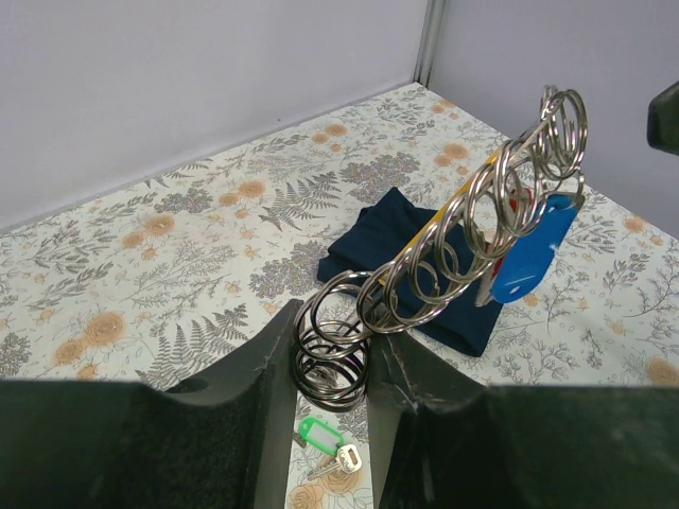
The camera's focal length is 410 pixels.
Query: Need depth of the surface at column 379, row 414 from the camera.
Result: 9.1 cm.
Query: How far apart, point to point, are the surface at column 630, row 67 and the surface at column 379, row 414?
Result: 74.3 cm.
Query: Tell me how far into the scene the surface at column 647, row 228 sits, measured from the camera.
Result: 62.8 cm.
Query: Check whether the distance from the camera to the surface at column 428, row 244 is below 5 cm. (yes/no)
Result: No.
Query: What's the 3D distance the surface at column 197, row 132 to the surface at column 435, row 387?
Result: 70.2 cm.
